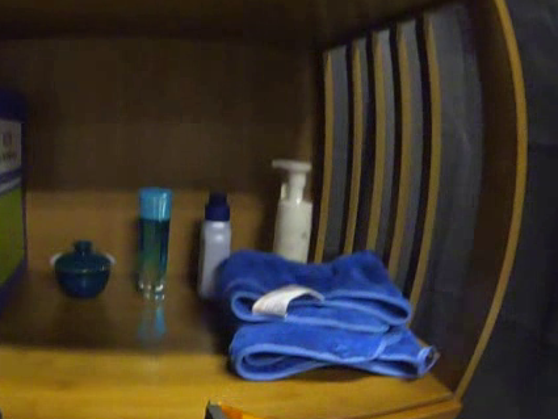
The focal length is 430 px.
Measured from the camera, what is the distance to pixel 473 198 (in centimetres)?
87.1

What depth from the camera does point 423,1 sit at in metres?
0.36

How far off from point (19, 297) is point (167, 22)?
1.374 feet

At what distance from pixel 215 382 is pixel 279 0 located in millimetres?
407

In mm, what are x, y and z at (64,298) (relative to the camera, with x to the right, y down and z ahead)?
(-236, 117, 430)

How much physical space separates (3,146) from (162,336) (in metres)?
0.29

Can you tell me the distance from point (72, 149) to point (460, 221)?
0.78 m

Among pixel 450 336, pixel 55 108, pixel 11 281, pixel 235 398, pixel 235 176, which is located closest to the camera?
pixel 235 398

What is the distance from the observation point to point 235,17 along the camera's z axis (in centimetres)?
45.3

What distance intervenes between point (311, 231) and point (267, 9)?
1.047 ft

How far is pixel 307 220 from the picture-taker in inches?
21.03

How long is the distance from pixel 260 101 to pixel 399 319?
1.274 feet

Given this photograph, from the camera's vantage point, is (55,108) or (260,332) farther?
(55,108)

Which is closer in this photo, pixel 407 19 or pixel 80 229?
pixel 407 19

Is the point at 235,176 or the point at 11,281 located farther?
the point at 235,176

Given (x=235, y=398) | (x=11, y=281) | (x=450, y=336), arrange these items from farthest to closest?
(x=11, y=281)
(x=450, y=336)
(x=235, y=398)

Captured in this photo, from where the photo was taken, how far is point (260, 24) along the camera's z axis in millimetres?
481

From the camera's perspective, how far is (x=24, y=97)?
0.48m

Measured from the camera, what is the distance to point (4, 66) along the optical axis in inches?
18.44

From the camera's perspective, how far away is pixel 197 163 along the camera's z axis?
1.910 feet

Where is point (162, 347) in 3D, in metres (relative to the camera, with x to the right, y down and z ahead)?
(-0.098, 0.141, 0.356)

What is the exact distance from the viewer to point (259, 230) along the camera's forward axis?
62.6 centimetres

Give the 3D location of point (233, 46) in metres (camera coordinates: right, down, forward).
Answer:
(-0.047, -0.264, 0.576)
